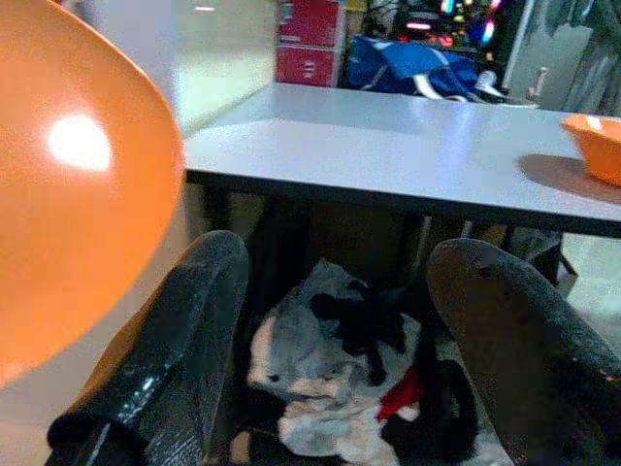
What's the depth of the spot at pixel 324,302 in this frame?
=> It's about 0.867 meters away.
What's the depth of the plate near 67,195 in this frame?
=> It's about 0.225 meters away.
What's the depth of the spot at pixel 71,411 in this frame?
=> It's about 0.054 meters away.
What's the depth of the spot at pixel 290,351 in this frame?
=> It's about 0.755 meters away.
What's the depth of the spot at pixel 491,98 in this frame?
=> It's about 1.068 meters away.
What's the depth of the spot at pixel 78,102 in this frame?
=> It's about 0.233 meters away.
